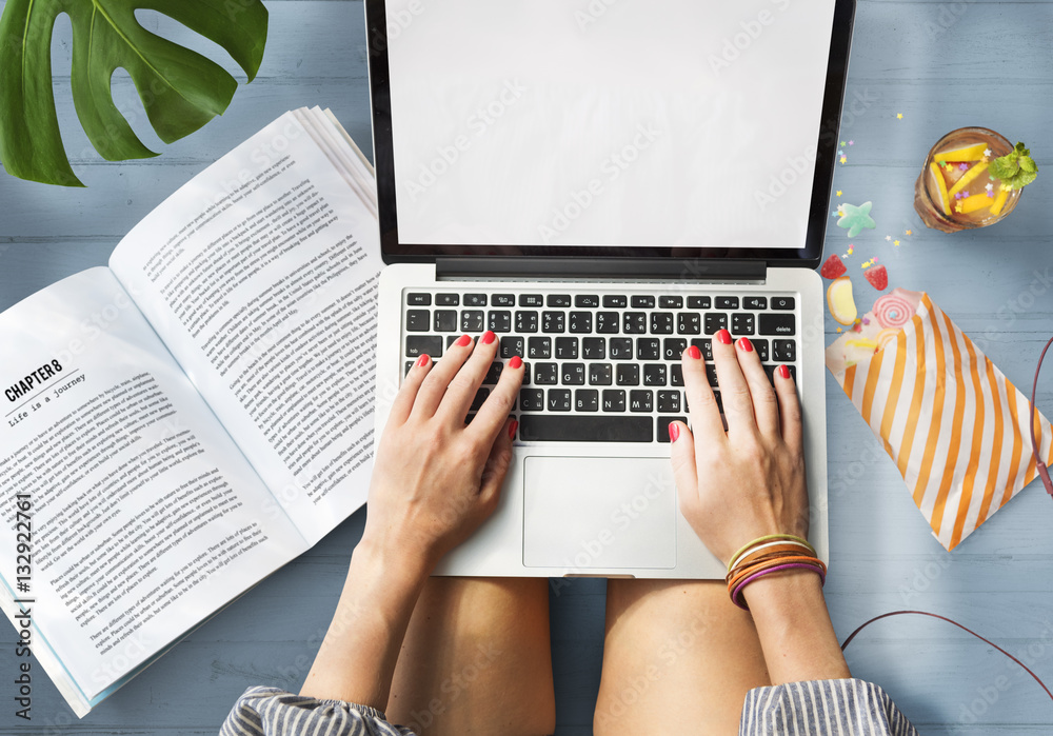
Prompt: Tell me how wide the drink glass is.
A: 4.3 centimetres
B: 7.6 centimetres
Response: B

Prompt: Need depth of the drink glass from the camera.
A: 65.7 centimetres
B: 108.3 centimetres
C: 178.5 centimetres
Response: A

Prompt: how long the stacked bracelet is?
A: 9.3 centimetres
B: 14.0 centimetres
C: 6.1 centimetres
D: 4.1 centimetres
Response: C

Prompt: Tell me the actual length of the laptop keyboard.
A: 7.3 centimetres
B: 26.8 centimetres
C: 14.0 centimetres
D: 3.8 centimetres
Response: B

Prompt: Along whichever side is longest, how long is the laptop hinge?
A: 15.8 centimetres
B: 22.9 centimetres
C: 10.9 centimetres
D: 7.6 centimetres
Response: B

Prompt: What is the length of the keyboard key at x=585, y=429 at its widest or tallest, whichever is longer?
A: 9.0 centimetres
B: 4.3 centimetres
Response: A

